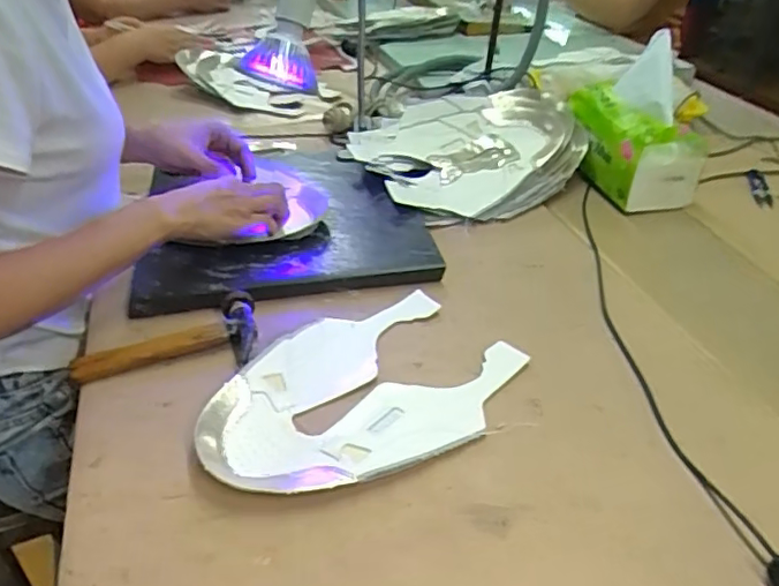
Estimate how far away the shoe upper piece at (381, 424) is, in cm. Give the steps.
Opposite edges: (199, 462), (527, 354)
True size ≈ 28.4 cm
Size in pixels = √((527 − 199)² + (462 − 354)²) = 345 px
Focal length ≈ 660 px
Distance = focal length × true size / size in pixels = 660 × 28.4 / 345 = 54.3 cm
